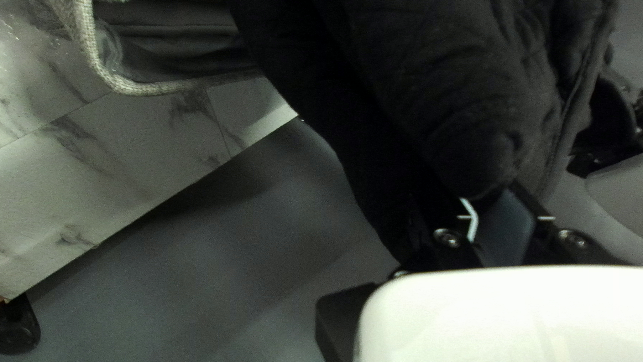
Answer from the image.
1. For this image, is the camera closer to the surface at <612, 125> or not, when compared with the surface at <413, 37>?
No.
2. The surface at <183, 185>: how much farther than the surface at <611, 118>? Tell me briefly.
It's 7.1 inches deeper.
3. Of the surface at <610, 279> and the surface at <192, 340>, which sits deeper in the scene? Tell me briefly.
That would be the surface at <192, 340>.
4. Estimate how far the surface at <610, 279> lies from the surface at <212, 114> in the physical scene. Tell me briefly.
My estimate is 15.6 inches.
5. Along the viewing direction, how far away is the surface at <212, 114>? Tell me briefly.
Close to 16.5 inches.
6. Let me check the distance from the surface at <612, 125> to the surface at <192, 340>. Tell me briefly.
Best guess: 16.6 inches.
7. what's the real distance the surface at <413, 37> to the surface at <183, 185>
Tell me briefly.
About 15.2 inches, straight-line.
